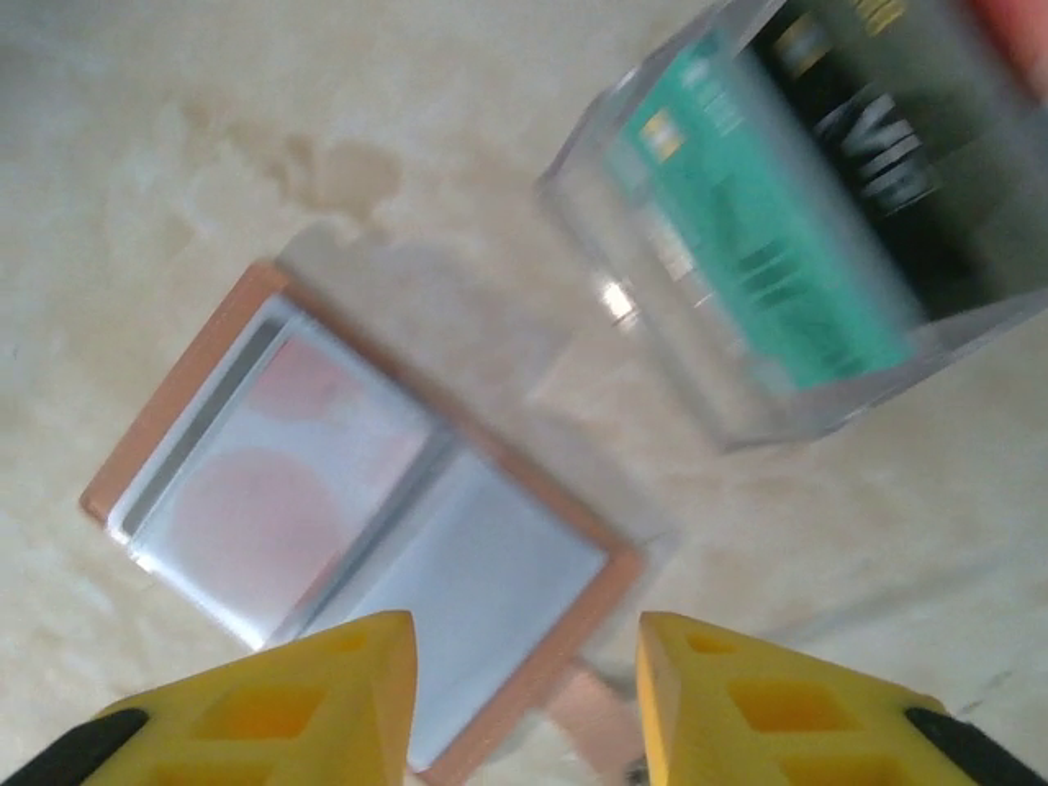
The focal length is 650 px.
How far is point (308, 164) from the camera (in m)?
0.208
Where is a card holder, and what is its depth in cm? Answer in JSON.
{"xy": [369, 523], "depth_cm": 20.3}
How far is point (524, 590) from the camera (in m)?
0.208
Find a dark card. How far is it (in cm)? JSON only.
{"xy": [893, 166], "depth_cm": 15.4}
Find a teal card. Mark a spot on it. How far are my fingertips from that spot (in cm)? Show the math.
Where the fingertips would meet: at (528, 643), depth ≈ 9.3 cm
Teal card: at (754, 246), depth ≈ 17.1 cm
Ahead = object depth − fingertip depth = 17.1 − 9.3 = 7.8 cm
Right of the fingertips ≈ 6.0 cm
Down from the fingertips ≈ -7.6 cm
Total distance = √(ahead² + right² + down²) = √(7.8² + 6.0² + (-7.6)²) = 12.4 cm
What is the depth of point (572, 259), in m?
0.207
